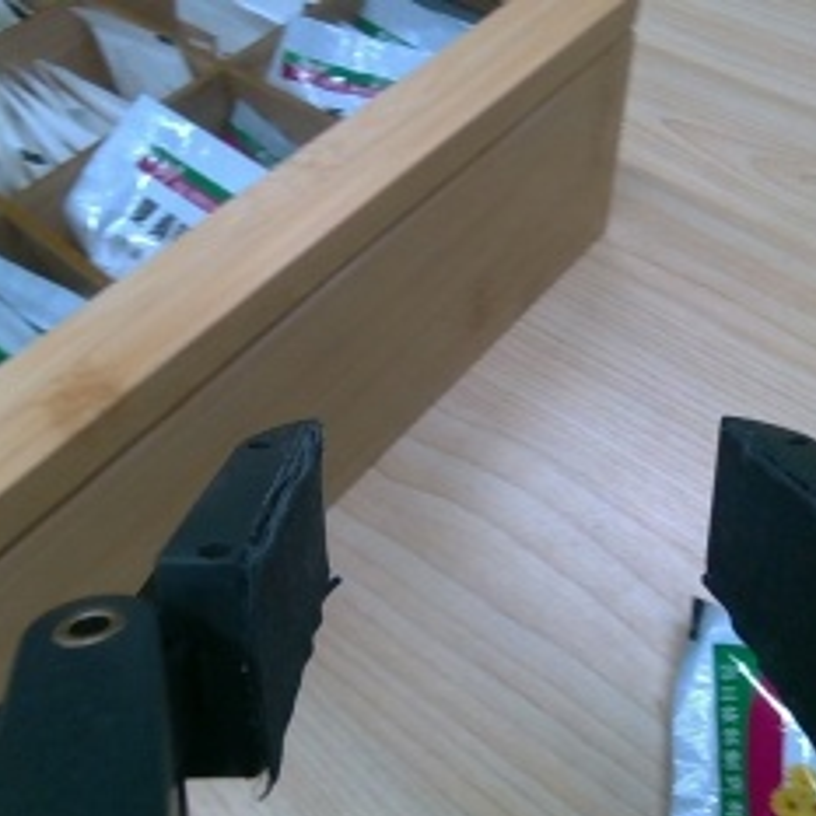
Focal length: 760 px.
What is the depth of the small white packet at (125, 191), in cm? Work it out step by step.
Physical size ≈ 4.1 cm
Edge pixels: (74, 229), (204, 135)
Size in pixels = √((204 − 74)² + (229 − 135)²) = 160 px
Distance from the camera = focal length × physical size ÷ size in pixels = 760 × 4.1 ÷ 160 = 19.5 cm
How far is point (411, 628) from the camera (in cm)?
19.6
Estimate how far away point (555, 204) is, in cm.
22.6
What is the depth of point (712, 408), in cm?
22.8
